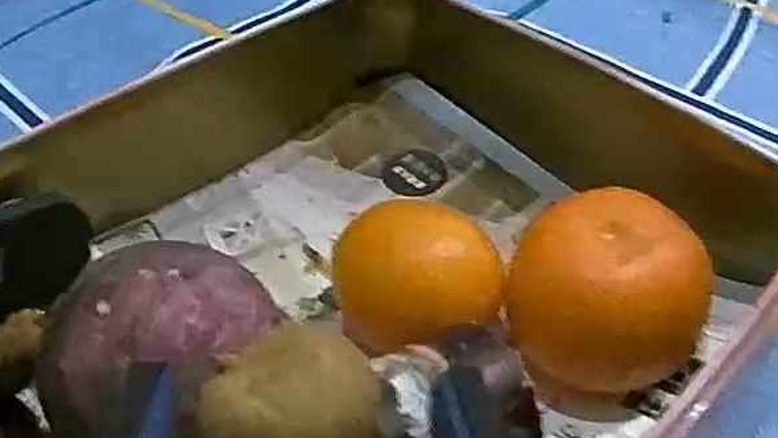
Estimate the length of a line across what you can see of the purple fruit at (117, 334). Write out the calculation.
True size ~ 4.5 cm
Edges: (37, 365), (257, 280)
Size in the image = sqrt((257 - 37)**2 + (365 - 280)**2) = 236 px
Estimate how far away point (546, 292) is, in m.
0.16
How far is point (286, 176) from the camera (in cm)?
23.9
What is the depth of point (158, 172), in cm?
22.2
